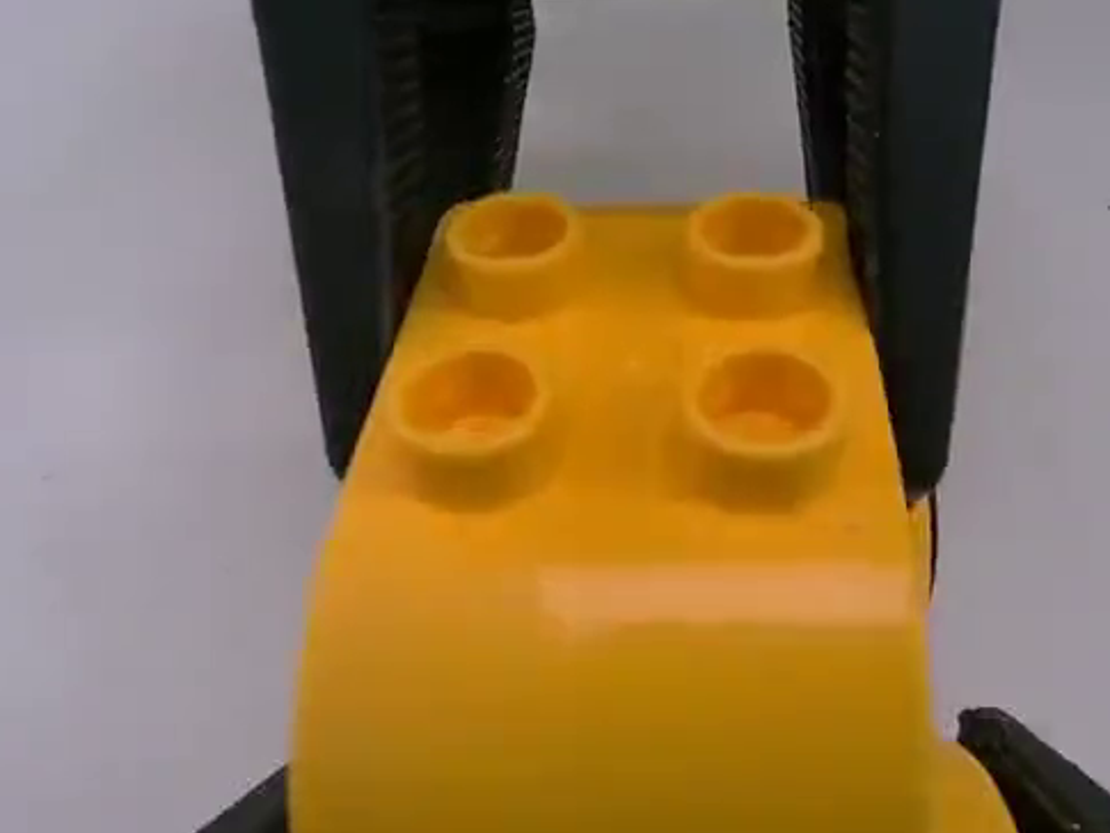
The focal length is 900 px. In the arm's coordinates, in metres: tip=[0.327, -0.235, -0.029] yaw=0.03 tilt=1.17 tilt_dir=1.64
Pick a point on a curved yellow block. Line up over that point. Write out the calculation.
Curved yellow block: at (719, 603)
Going straight down, the gripper lands at: (674, 763)
Gap right in the image ≈ 0.007 m
Gap up in the image ≈ -0.011 m (measured in the arm's xy plane; from this camera angle, the point appears above the landing spot)
Image right, in the arm's axes = (cos(yaw), sin(yaw)) = (cos(0.03), sin(0.03)) = (1.000, 0.030)
Image up, in the arm's axes = (-sin(yaw), cos(yaw)) = (-0.030, 1.000)
Move = gap right * image right + gap up * image up = 0.007 * (1.000, 0.030) + (-0.011) * (-0.030, 1.000) = (0.007, -0.011) m
Target = tip + move = (0.327, -0.235) + (0.007, -0.011) = (0.334, -0.246) m
Distance to move = sqrt(0.007^2 + (-0.011)^2) = 0.013 m
Lined up before moving (within 0.02 m)? 0.013 < 0.02, so yes
